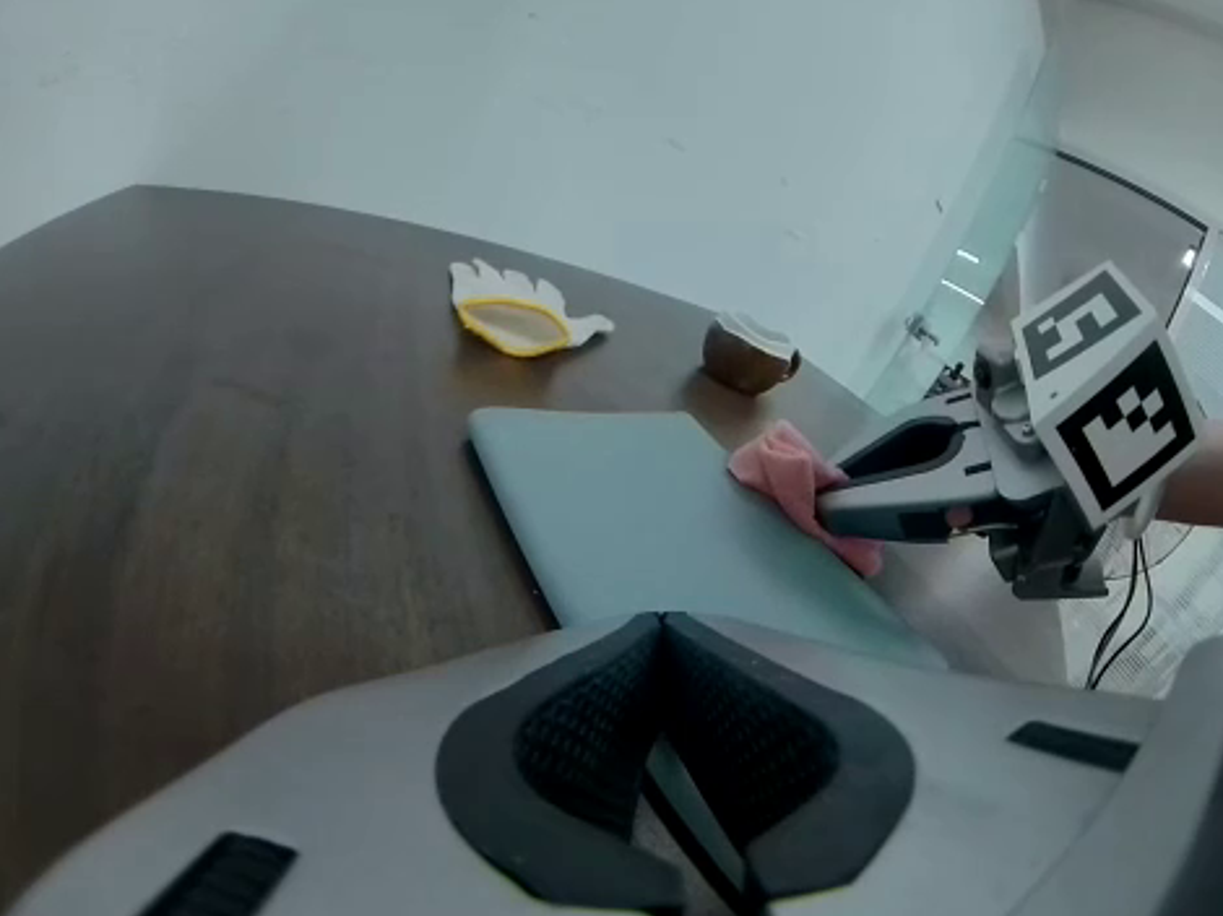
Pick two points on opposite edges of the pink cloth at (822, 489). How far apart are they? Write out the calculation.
Physical size ≈ 4.1 cm
Edge pixels: (796, 523), (840, 468)
Apparent size = sqrt((840 - 796)^2 + (523 - 468)^2) = 70 px
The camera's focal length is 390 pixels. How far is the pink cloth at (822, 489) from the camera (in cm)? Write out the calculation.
Depth = focal length * physical size / apparent size = 390 * 4.1 / 70 = 22.8 cm
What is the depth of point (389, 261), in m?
0.31
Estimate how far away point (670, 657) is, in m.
0.10
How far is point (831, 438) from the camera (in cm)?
44.8
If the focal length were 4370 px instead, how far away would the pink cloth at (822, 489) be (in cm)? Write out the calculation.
Depth = focal length * physical size / apparent size = 4370 * 4.1 / 70 = 256.0 cm
